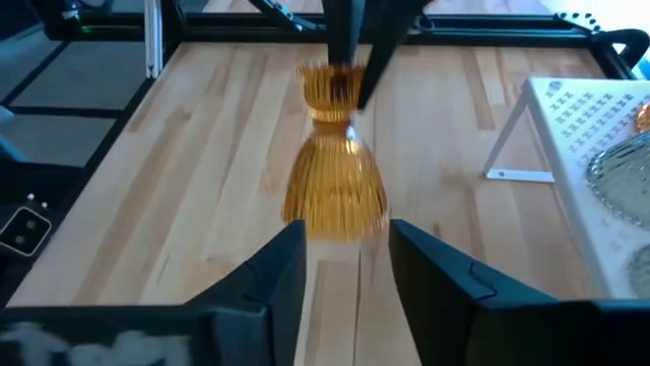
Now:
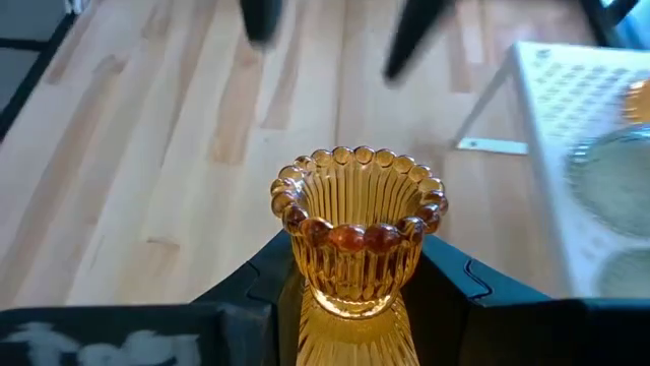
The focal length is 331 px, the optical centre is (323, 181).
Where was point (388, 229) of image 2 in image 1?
moved
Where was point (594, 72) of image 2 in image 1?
[604, 98]
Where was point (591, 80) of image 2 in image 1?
[602, 105]
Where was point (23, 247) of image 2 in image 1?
[103, 263]
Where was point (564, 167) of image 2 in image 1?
[583, 173]
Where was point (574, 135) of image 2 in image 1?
[591, 148]
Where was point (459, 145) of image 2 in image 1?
[488, 175]
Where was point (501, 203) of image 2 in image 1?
[534, 227]
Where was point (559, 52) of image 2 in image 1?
[569, 83]
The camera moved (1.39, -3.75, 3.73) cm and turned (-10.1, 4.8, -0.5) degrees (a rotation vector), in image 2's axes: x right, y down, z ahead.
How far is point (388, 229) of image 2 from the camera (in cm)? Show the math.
Same point in image 1: it moved, so can't triangulate
Depth ~ 6.9 cm
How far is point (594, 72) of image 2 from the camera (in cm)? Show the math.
Same point in image 1: (604, 98)
Lens distortion: small
With the camera's turn undone = (604, 98) rotated by (10.1, -4.8, 0.5) degrees = (575, 43)
Parallax in y = 43 - 72 = -29 px
Pixels from centre = 43 - 181 = -138 px
Depth = (focal length * move down - pixels from centre * move ahead) / parallax = (331 * (-3.75) - (-138) * 3.73) / (-29) = (-1241.25 - (-514.74)) / (-29) = -726.51 / (-29) = 25.1 cm
